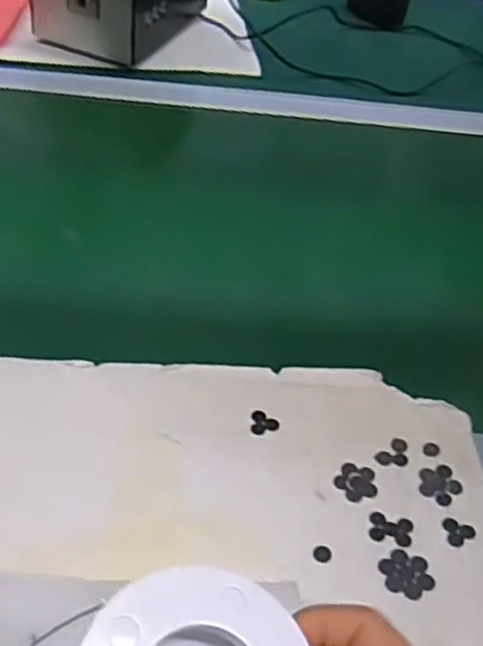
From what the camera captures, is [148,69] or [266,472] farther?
[148,69]

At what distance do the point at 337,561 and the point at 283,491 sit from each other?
54mm

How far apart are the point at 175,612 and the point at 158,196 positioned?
1186 mm

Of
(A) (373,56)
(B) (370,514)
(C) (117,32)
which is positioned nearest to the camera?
(B) (370,514)

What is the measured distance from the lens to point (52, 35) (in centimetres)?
79.1

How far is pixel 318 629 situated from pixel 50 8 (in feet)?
2.396

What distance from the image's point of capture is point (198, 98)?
0.842m

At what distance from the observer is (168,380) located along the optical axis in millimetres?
461

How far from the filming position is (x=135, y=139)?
1314mm

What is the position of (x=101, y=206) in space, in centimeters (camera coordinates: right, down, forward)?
(-26.5, -21.1, 135.5)

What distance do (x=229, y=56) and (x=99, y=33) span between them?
0.475 feet

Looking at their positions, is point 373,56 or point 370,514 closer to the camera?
point 370,514

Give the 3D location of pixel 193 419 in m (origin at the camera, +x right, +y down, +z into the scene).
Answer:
(-0.031, 0.063, 0.444)

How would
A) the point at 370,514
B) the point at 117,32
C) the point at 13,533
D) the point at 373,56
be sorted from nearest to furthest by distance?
the point at 13,533 < the point at 370,514 < the point at 117,32 < the point at 373,56

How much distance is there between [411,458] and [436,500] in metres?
0.032

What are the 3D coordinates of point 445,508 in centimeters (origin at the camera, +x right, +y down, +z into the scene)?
(12.2, 11.3, 42.3)

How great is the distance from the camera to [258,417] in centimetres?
45.2

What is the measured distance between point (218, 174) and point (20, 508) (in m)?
1.011

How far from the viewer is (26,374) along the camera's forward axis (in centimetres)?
44.1

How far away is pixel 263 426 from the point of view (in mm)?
447

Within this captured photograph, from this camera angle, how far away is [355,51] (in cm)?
86.8

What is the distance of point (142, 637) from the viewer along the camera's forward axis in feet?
0.687
